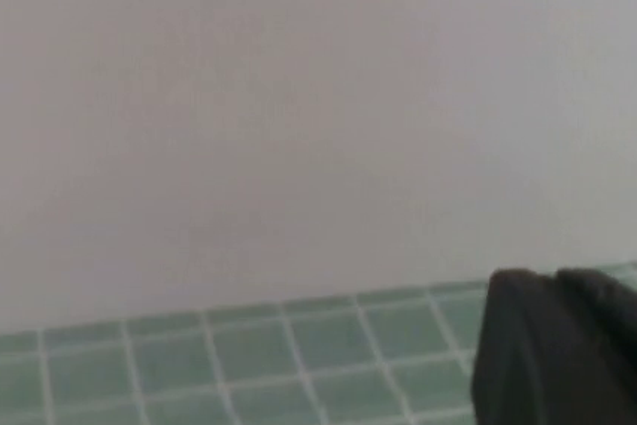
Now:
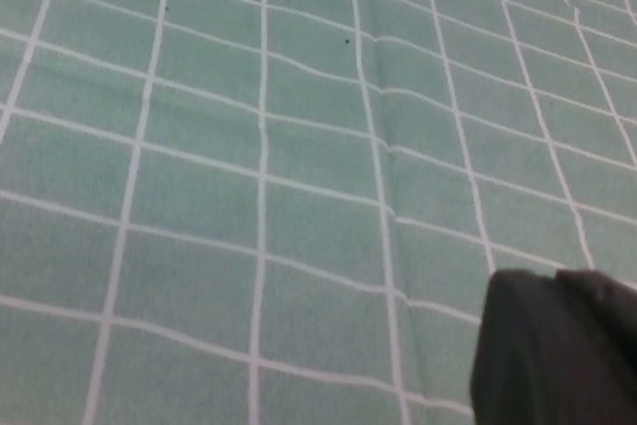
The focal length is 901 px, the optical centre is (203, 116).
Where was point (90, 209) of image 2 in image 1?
out of view
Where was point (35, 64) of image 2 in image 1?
out of view
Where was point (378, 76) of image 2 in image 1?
out of view
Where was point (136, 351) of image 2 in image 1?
out of view
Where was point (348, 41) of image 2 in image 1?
out of view
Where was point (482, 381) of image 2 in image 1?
on the gripper
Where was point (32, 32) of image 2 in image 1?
out of view
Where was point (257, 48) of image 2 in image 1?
out of view
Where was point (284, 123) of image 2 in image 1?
out of view
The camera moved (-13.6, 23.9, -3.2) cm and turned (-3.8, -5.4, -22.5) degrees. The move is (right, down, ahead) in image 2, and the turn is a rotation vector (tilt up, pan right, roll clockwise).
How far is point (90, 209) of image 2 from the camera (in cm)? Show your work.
Same point in image 1: out of view, so can't triangulate
Depth ≈ 34.5 cm
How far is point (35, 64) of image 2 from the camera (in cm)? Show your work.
Same point in image 1: out of view, so can't triangulate
Depth ≈ 39.6 cm
